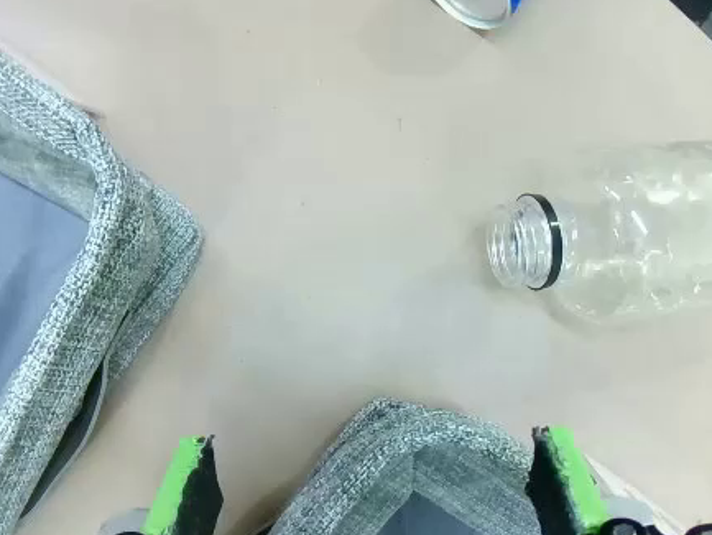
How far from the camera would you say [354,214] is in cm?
27.6

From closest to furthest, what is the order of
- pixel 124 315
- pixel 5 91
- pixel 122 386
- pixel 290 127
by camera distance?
1. pixel 5 91
2. pixel 124 315
3. pixel 122 386
4. pixel 290 127

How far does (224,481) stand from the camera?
0.248 meters

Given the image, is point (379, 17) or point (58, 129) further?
point (379, 17)

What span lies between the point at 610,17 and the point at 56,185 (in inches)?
12.64

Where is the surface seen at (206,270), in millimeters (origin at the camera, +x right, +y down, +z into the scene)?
(-68, 1, 262)

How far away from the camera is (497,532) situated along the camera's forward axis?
9.86 inches

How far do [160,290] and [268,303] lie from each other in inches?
1.93

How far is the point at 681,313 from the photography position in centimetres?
29.2

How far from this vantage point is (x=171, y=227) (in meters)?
0.256

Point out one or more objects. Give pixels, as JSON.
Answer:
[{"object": "clear plastic bottle", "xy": [676, 232]}]

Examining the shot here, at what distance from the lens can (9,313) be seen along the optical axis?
24.2 centimetres

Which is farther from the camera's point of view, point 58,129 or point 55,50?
point 55,50

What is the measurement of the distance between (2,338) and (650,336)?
0.324 meters

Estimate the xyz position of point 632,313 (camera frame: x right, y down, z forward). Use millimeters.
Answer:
(145, 24, 288)

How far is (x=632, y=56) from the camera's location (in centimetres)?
31.6

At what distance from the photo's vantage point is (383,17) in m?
0.296

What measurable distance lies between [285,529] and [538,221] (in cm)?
15.0
